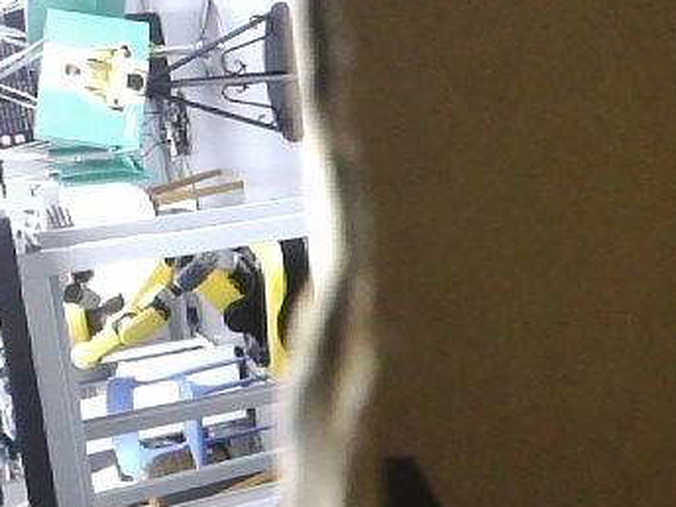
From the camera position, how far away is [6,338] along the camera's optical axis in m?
1.956

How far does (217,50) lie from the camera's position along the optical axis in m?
4.699

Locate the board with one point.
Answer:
(653, 246)

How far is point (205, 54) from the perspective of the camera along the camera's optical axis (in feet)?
15.684

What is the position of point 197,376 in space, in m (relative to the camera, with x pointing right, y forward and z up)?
(-0.749, 5.174, -0.657)

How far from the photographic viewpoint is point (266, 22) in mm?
4128

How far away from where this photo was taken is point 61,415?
205.1 centimetres

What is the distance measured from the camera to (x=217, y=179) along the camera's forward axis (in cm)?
517.2

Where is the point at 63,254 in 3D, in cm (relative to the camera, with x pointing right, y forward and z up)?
(-56.9, 202.8, -0.2)

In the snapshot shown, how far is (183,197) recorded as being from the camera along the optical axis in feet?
17.028

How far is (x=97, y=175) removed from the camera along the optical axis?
174.02 inches

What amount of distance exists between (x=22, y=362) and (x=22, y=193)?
2519mm
